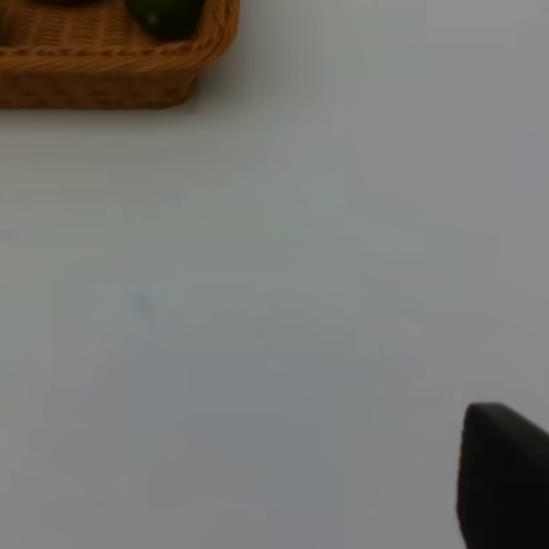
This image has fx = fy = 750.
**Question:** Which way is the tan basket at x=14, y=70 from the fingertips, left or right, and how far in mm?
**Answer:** For the tan basket at x=14, y=70: 106 millimetres left.

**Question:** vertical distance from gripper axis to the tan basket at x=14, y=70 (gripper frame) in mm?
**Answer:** That's 3 millimetres up, gripper frame.

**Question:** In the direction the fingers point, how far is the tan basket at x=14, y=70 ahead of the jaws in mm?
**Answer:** Roughly 363 millimetres.

